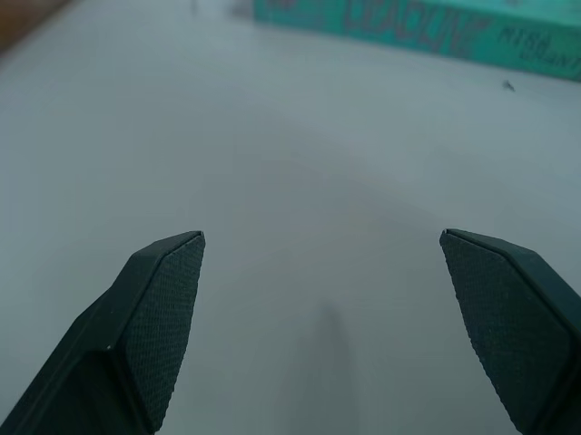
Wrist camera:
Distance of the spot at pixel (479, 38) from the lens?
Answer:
218 millimeters or so.
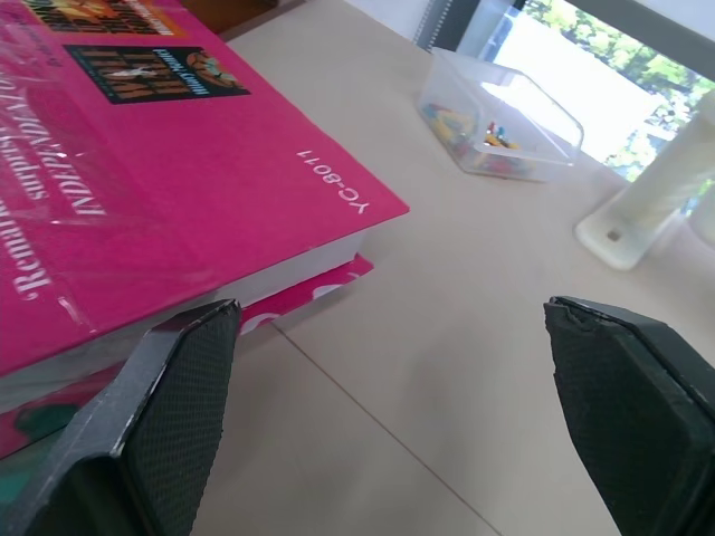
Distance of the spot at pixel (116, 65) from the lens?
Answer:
163 millimeters or so.
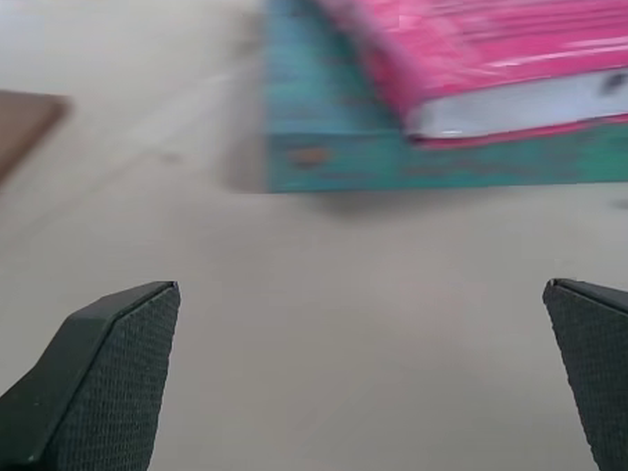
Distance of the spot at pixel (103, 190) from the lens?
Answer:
252 millimeters or so.
